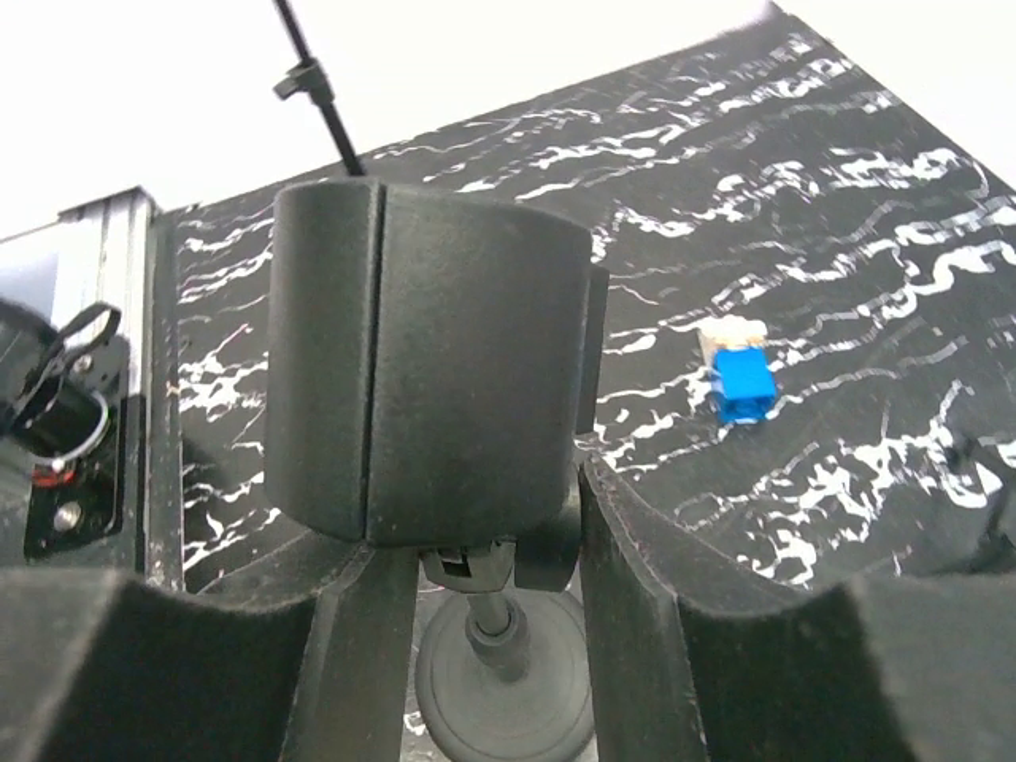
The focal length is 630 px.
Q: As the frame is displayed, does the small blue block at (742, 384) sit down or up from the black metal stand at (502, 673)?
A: Up.
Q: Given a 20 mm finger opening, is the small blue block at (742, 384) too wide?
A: Yes.
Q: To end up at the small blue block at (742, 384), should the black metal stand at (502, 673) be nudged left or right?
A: Right.
